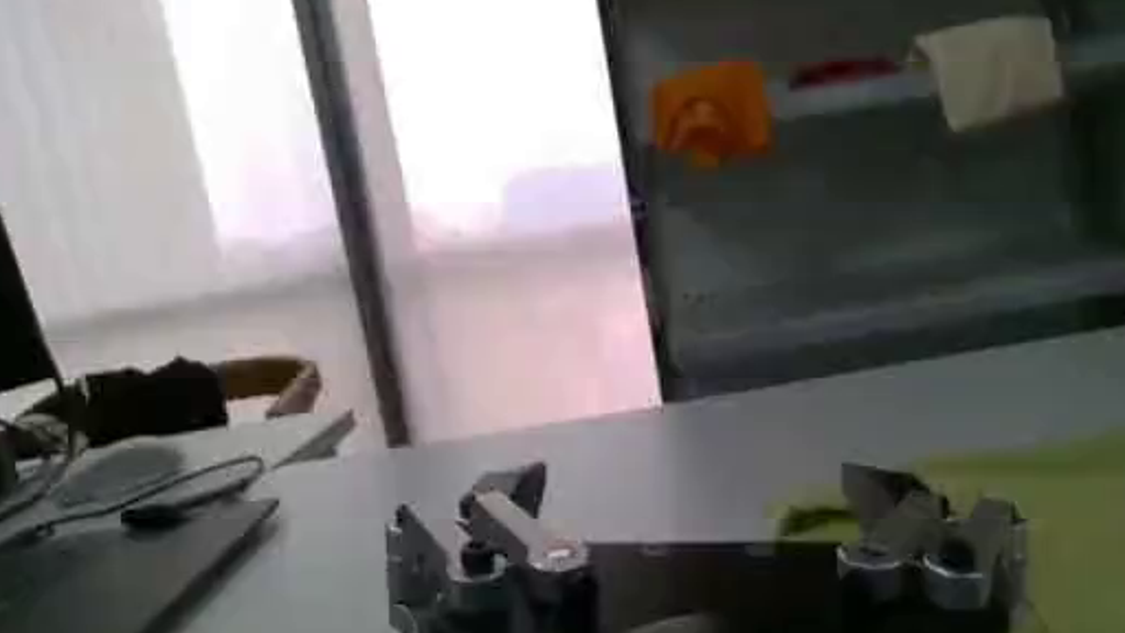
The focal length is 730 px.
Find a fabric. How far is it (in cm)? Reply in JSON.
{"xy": [992, 58], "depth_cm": 112.7}
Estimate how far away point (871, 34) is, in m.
1.504
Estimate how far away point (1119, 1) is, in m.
1.331
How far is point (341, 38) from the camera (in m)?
1.719
